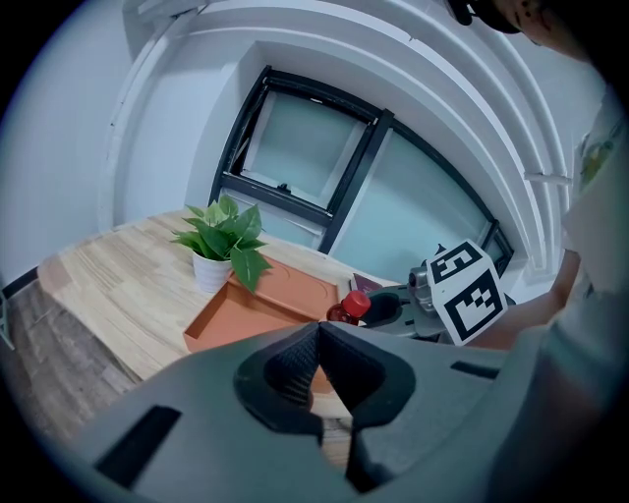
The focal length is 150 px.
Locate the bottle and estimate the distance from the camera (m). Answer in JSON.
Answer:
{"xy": [349, 307], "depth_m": 0.169}

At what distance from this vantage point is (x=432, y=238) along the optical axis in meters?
1.171

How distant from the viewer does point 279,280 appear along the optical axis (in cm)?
32.8

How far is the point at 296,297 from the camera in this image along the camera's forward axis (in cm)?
30.4

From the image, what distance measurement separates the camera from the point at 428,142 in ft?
2.699

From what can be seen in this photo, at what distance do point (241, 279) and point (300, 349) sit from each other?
0.166m

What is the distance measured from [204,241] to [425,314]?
32.9cm

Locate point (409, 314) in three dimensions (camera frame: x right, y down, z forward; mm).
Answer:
(104, 70, 141)

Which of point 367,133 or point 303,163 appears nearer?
point 367,133

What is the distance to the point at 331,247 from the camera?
1096 millimetres

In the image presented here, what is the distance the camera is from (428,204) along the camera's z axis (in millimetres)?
1060

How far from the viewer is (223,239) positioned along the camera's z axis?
25.2 centimetres

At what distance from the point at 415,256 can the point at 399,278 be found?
258mm

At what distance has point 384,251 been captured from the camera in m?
1.219

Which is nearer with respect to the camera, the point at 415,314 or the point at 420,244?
the point at 415,314

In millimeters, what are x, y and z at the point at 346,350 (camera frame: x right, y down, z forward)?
(18, 57, 75)

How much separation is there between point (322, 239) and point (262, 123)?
1022mm

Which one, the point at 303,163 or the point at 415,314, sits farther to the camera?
the point at 303,163
